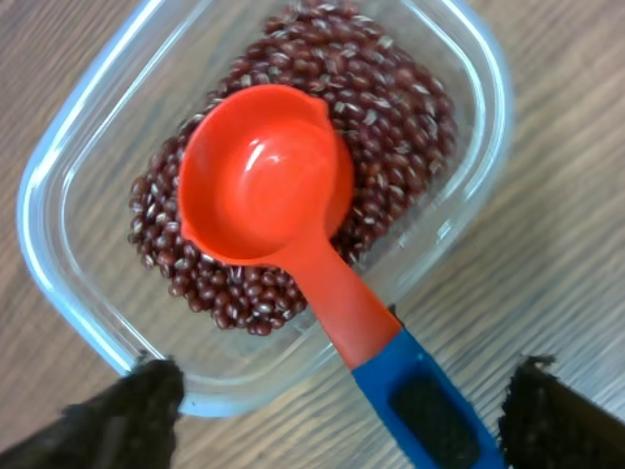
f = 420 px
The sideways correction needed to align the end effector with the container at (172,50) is 9 cm to the left.
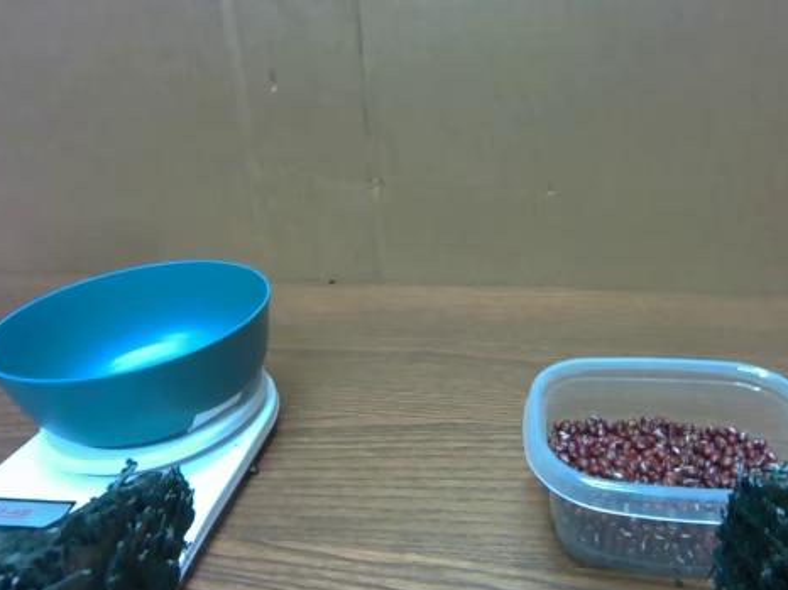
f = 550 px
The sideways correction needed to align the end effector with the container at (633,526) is 8 cm to the right.
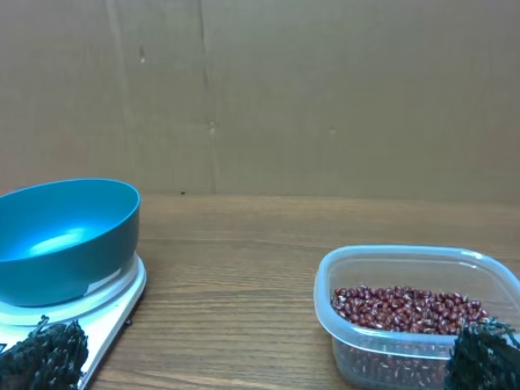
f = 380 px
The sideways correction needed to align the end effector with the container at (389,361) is 8 cm to the right.
